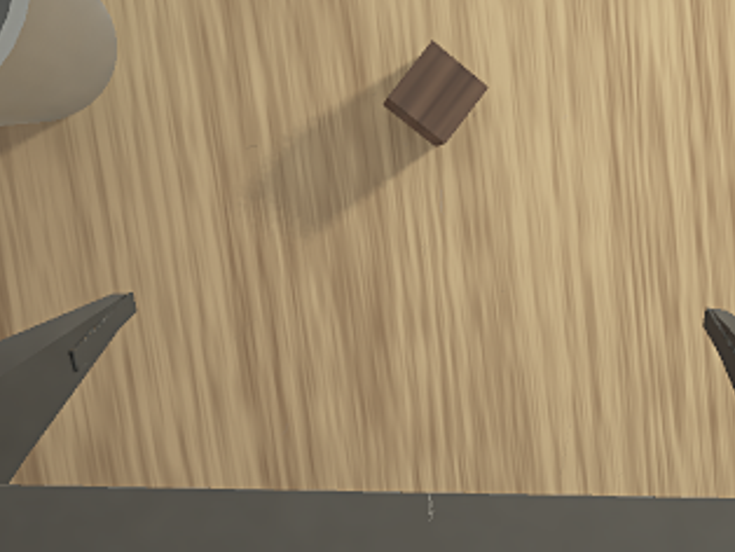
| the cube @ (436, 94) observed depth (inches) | 8.0 |
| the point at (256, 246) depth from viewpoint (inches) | 9.2 |
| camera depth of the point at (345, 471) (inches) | 9.7 |
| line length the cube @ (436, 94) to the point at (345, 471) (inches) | 5.4 |
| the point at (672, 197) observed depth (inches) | 9.2 |
